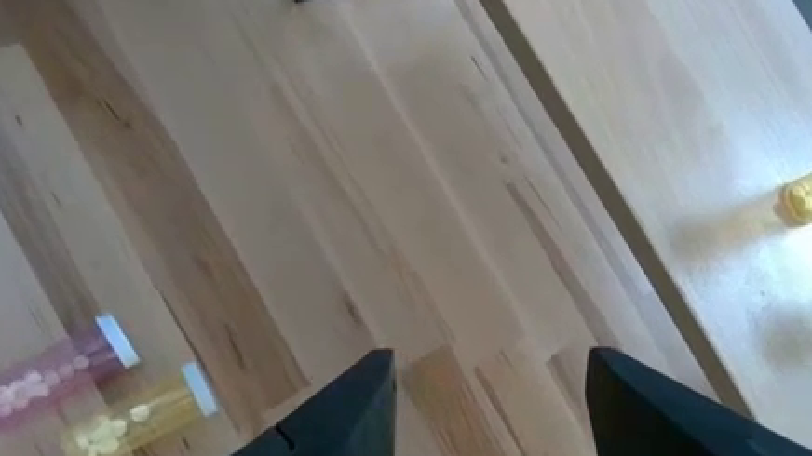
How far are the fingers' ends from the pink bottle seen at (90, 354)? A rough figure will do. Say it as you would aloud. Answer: two hundred forty-five millimetres
